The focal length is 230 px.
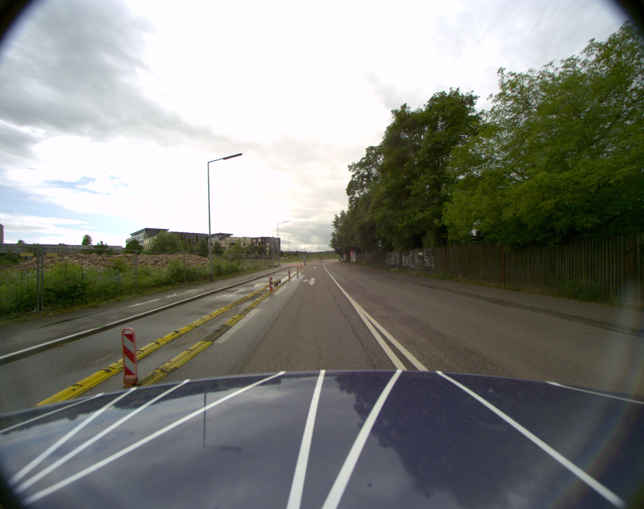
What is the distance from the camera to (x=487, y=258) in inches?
446

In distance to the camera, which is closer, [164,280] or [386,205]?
[164,280]

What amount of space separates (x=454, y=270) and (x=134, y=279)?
54.6 feet

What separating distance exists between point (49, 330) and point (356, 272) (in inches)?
848

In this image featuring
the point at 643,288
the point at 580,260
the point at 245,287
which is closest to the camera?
the point at 643,288

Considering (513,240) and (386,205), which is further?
(386,205)

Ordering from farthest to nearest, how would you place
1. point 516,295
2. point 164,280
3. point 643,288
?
1. point 164,280
2. point 516,295
3. point 643,288

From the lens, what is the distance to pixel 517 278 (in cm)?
971

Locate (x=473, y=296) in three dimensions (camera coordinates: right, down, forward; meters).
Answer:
(6.17, 1.60, 9.27)

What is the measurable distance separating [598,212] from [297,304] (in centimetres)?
973

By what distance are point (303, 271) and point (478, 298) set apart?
843 inches

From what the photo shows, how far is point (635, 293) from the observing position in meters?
6.33

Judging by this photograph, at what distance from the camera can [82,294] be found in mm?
7724

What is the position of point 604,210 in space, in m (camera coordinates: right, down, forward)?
(7.62, -1.25, 6.13)

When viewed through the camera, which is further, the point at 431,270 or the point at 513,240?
the point at 431,270

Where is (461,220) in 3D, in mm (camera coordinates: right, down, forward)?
(5621, -1500, 9205)

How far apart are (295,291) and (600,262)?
436 inches

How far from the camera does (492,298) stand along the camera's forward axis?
8.69 m

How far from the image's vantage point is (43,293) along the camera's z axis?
22.0ft

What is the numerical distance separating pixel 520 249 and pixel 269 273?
821 inches

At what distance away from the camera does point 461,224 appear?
886 centimetres

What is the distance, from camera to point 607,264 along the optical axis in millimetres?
6858

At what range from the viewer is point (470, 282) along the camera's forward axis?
12.2 metres
